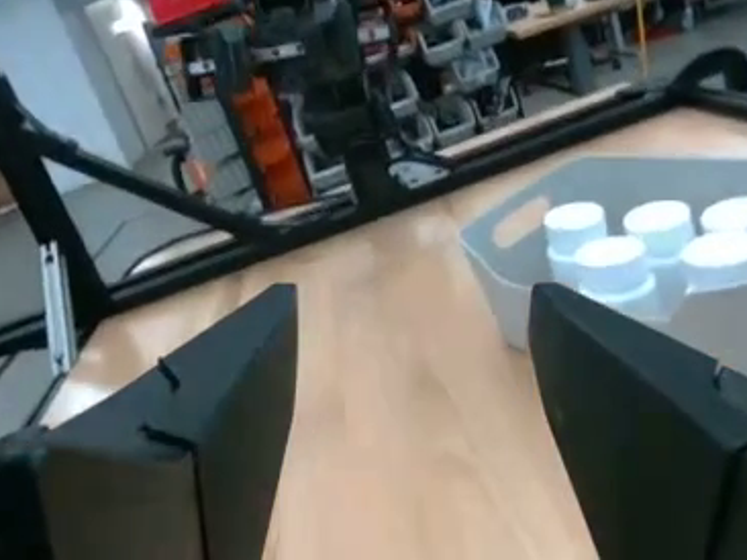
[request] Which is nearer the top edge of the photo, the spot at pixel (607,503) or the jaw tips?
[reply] the jaw tips
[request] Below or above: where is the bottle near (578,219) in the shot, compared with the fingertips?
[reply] above
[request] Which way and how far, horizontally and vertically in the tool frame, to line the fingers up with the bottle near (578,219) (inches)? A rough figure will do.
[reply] 5 inches right / 4 inches down
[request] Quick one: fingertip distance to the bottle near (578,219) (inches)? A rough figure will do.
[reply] 13 inches
